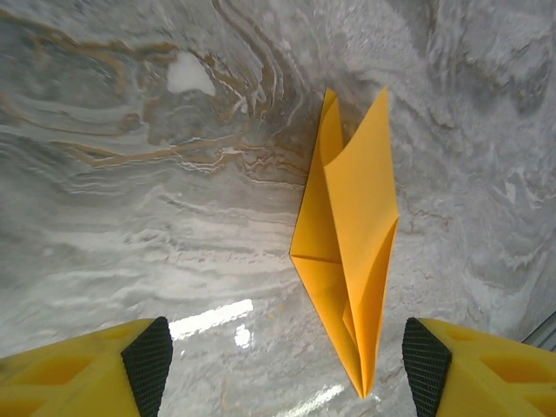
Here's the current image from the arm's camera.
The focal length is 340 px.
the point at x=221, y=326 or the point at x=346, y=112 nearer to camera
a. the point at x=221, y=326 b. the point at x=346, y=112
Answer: a. the point at x=221, y=326
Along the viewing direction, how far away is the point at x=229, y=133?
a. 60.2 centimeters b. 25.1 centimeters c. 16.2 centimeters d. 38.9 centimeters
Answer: c. 16.2 centimeters
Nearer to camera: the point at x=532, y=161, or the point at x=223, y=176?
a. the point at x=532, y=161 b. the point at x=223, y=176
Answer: b. the point at x=223, y=176
